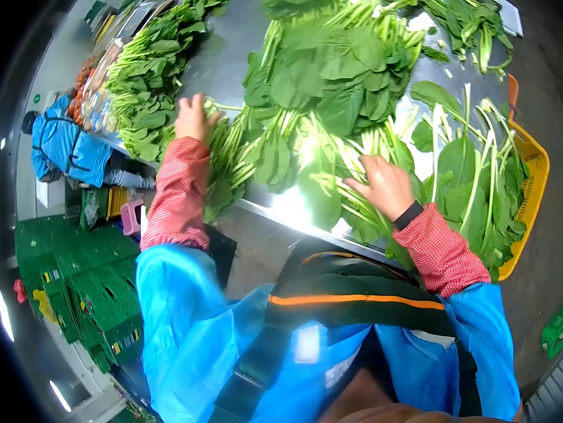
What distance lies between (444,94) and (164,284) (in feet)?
2.252

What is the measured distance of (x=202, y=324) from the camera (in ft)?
0.617

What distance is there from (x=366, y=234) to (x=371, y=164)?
19.6 centimetres

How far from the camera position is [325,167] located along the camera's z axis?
0.483m

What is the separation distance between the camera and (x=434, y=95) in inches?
14.77

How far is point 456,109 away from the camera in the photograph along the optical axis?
0.363m

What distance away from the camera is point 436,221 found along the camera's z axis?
27.0 cm

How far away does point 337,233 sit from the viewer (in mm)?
517

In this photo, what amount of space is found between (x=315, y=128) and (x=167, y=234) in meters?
0.387

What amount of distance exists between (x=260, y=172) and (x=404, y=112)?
0.412m

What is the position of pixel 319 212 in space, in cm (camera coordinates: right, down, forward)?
(8.7, 0.2, 48.9)

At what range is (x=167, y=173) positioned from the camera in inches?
14.32

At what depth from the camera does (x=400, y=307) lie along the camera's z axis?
0.704 ft

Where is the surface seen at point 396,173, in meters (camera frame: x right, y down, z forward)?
(0.190, -0.064, 0.319)

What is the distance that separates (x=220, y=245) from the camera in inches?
60.31

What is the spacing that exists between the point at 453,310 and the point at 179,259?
39.3cm

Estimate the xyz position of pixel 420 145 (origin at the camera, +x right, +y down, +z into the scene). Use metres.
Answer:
(0.319, -0.156, 0.410)

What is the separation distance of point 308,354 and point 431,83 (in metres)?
0.610
